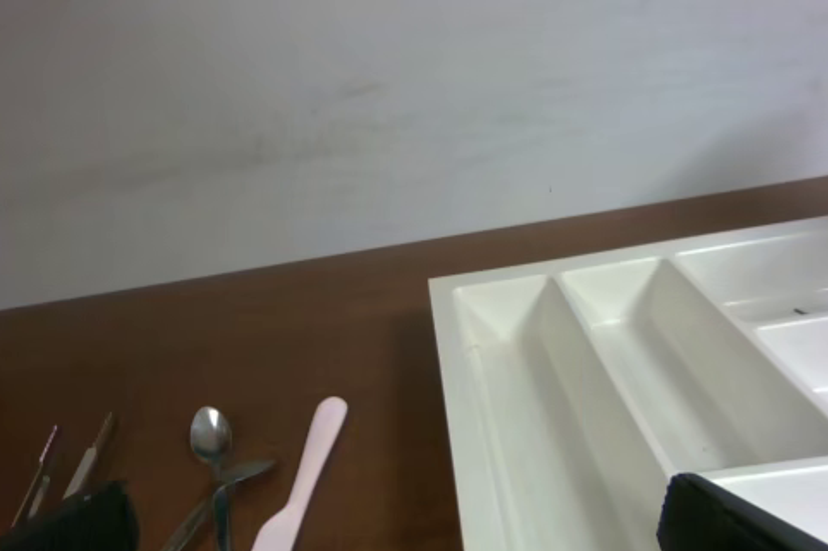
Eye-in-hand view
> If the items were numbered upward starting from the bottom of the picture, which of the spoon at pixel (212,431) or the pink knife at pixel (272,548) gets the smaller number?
The pink knife.
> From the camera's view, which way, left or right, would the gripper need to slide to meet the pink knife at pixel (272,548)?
Left.
